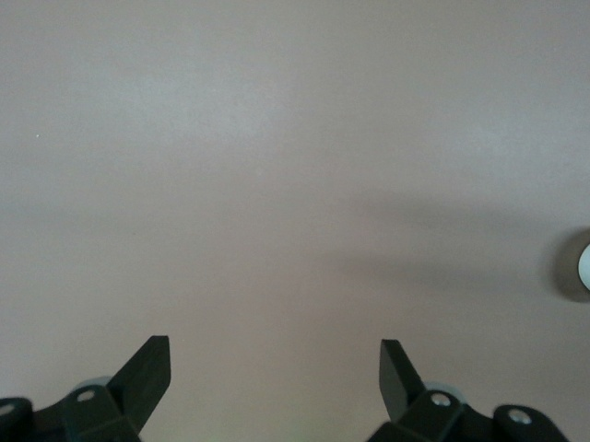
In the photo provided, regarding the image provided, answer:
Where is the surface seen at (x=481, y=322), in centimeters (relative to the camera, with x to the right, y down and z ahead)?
(29.3, 15.6, 56.5)

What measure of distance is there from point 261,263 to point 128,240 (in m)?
0.22

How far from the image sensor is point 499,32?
488 millimetres

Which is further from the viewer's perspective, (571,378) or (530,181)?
(571,378)

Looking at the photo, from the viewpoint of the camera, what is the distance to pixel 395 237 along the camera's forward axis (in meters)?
0.55

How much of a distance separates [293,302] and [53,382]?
458 mm

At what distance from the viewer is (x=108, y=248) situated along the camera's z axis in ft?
1.89

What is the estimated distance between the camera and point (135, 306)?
593mm

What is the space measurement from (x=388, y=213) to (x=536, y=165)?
223mm

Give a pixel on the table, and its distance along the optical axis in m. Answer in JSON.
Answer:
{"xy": [274, 368], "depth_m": 0.600}

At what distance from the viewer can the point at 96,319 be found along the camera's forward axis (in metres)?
0.60

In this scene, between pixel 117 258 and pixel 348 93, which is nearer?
pixel 348 93

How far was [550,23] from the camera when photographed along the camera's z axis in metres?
0.48

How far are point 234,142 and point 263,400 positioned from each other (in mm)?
434

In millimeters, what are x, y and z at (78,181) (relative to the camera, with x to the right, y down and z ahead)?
(-345, -68, 559)

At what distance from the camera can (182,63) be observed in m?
0.52

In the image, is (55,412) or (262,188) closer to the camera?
(55,412)

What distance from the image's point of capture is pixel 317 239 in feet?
1.82
